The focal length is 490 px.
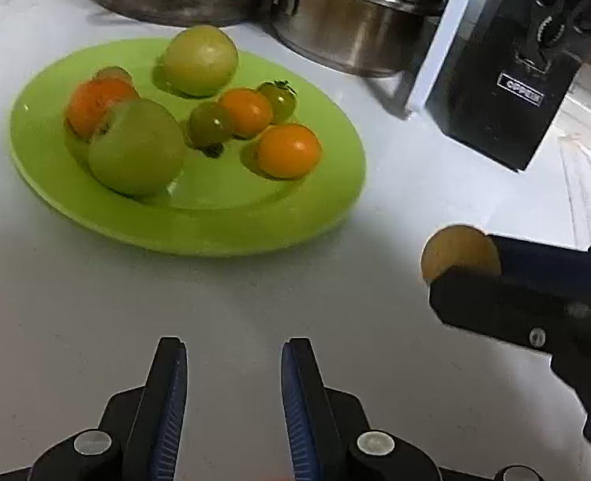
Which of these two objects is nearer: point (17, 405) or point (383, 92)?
point (17, 405)

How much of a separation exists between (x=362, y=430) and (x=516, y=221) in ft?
1.02

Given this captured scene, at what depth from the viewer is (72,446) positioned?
0.07 meters

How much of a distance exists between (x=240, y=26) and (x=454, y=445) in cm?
42.0

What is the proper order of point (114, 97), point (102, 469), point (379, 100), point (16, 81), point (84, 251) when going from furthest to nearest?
point (379, 100), point (16, 81), point (114, 97), point (84, 251), point (102, 469)

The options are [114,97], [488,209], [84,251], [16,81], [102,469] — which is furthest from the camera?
[488,209]

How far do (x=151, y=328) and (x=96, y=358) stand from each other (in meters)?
0.03

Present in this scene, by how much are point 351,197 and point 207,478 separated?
6.67 inches

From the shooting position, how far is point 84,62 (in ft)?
0.99

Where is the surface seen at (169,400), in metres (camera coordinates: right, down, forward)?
(-0.025, 0.032, 0.091)

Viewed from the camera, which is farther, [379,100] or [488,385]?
[379,100]

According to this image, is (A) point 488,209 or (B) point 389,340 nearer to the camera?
(B) point 389,340

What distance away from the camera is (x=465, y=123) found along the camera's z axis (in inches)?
15.53

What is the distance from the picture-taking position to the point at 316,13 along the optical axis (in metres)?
0.40

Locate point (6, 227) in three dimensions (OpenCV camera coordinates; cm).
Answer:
(-14.3, -0.6, 21.1)

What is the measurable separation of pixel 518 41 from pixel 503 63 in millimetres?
23

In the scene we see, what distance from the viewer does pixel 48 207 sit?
0.749 ft

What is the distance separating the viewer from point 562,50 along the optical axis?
331 mm

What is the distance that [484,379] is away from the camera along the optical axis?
0.23 m

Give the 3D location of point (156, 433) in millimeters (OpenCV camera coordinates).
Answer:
(-24, 35, 81)

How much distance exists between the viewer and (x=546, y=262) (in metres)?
0.15

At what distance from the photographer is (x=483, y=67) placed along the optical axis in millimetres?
366

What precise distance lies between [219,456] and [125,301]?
0.08m
